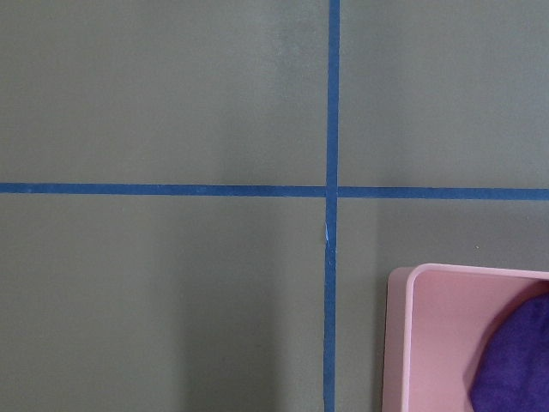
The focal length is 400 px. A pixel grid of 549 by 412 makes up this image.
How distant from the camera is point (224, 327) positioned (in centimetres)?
36.0

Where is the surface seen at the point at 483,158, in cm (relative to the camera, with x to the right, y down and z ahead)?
(18.6, -4.1, 35.4)

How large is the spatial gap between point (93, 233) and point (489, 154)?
371mm

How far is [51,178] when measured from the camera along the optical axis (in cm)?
38.3

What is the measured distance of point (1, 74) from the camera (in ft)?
1.296

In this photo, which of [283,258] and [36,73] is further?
[36,73]

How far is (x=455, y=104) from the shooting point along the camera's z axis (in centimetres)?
35.9

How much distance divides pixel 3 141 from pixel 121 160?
0.123 meters

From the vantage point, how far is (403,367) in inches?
9.91

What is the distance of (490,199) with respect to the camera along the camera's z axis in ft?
1.152

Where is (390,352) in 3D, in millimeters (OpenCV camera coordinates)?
(90, 116, 310)

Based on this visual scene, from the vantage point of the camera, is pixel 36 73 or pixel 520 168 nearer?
pixel 520 168

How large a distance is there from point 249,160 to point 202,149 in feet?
0.152

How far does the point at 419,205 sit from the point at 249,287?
17.0cm

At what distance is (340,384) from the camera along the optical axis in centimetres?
34.8

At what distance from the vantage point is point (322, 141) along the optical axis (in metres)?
0.366

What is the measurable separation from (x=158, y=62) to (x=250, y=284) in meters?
0.230

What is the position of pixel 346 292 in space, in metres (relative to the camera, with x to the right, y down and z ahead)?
(0.064, 0.078, 0.354)

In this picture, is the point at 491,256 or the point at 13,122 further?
the point at 13,122

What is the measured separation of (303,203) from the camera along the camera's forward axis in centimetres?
36.3

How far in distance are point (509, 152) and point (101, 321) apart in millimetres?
401
